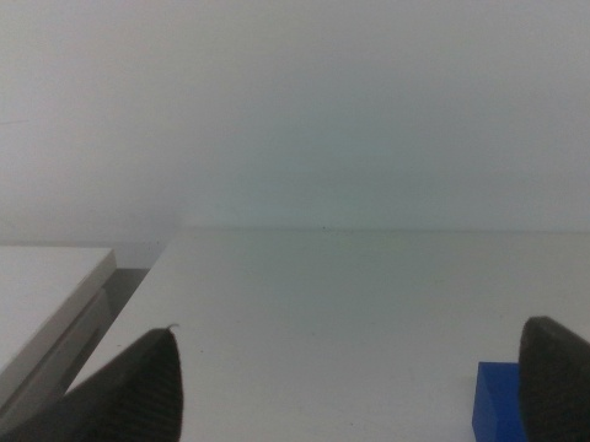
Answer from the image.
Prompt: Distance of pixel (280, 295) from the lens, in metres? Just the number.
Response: 0.518

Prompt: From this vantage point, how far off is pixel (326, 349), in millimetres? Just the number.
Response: 443

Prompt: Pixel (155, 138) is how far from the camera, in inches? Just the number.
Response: 24.7

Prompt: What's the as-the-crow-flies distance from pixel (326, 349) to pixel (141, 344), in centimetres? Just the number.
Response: 34.6

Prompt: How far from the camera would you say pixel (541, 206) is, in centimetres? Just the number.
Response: 61.6

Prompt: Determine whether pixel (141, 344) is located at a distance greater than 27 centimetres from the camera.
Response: nope

